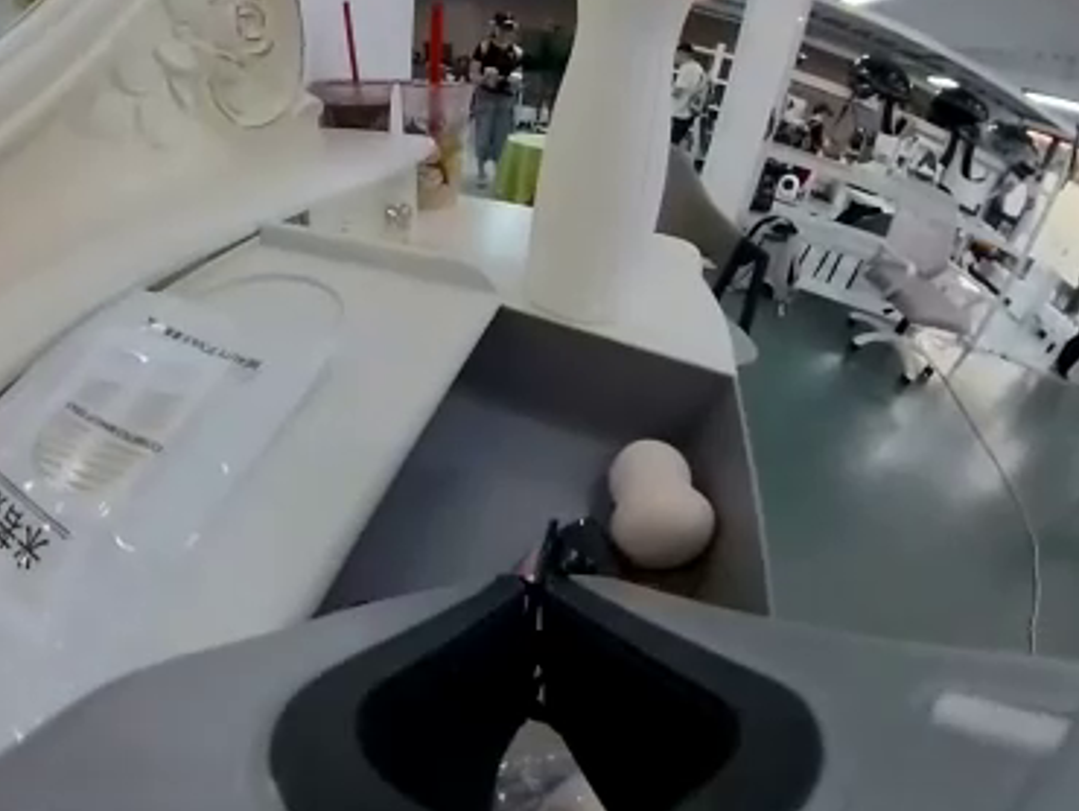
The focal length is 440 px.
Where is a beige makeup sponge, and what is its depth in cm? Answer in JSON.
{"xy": [657, 506], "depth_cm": 16.0}
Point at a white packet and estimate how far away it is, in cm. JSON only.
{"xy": [138, 433], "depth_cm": 10.7}
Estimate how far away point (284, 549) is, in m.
0.094
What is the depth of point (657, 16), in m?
0.219
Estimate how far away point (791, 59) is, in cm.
180.7
